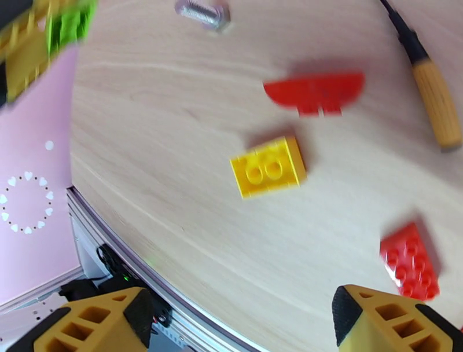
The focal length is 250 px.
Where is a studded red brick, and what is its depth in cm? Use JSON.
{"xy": [412, 261], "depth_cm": 12.6}
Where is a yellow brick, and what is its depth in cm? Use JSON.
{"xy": [269, 168], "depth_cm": 16.8}
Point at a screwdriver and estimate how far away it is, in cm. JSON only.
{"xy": [434, 101], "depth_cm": 9.9}
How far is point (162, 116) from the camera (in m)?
0.242
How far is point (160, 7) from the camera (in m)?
0.210
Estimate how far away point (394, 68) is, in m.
0.122
